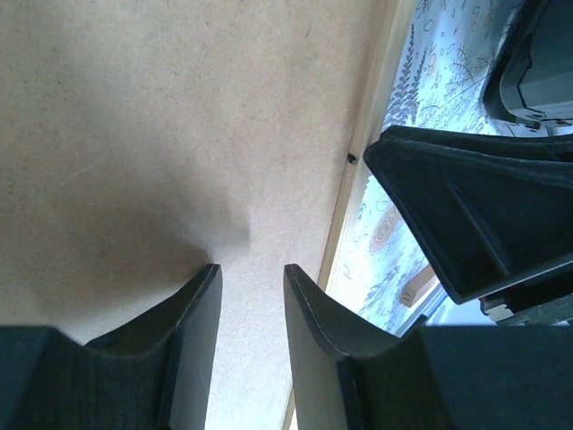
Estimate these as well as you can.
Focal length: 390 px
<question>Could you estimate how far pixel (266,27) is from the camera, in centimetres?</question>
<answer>12.9 cm</answer>
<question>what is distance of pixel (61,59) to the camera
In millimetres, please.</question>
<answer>88 mm</answer>
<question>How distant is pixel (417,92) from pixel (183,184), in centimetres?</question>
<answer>16.5 cm</answer>
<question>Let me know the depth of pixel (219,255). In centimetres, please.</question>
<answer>16.3 cm</answer>
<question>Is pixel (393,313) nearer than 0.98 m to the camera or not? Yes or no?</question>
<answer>yes</answer>
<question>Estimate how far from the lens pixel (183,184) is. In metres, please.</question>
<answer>0.135 m</answer>
